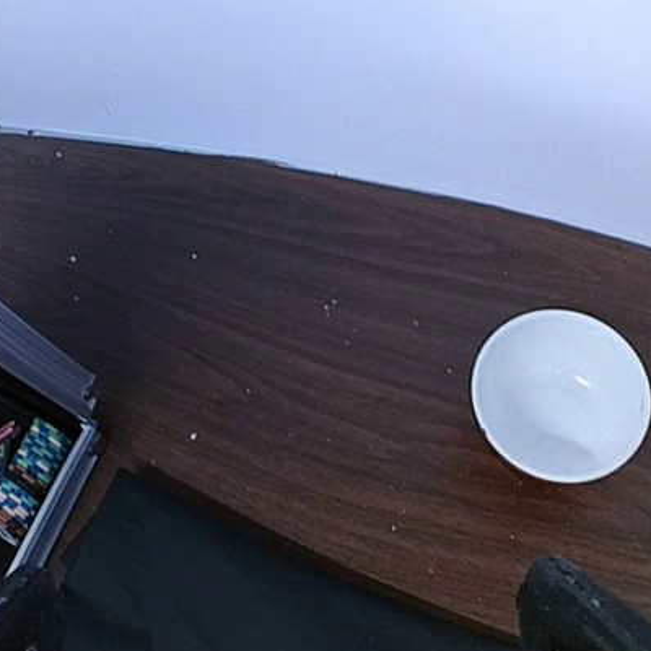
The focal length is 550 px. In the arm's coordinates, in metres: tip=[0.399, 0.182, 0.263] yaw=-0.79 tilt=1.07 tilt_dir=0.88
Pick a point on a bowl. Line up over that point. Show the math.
Bowl: at (559, 383)
Going straight down, the gripper lands at: (367, 645)
Offset right in the picture ≈ 0.143 m
Offset up in the picture ≈ 0.151 m
Picture right, in the arm's axes = (cos(yaw), sin(yaw)) = (cos(-0.79), sin(-0.79)) = (0.704, -0.710)
Picture up, in the arm's axes = (-sin(yaw), cos(yaw)) = (0.710, 0.704)
Move = offset right · picture right + offset up · picture up = 0.143 · (0.704, -0.710) + 0.151 · (0.710, 0.704) = (0.208, 0.005) m
New position = tip + move = (0.399, 0.182) + (0.208, 0.005) = (0.607, 0.187) m
Distance to move = √(0.208² + 0.005²) = 0.208 m
Lined up to begin with (within 0.02 m)? 0.208 ≥ 0.02, so no
